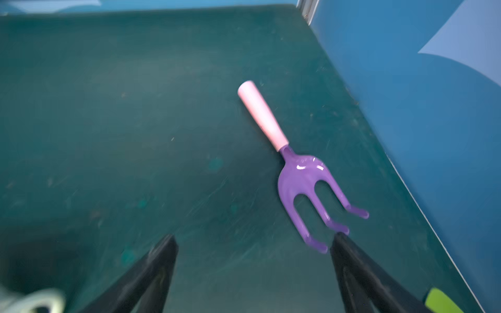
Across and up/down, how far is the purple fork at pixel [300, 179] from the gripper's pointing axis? 6.1 cm to the right, 4.1 cm down.
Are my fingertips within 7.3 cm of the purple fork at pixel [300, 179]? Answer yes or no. No.
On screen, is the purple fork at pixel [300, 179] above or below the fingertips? Above.
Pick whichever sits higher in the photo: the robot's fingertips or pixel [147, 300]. The robot's fingertips.
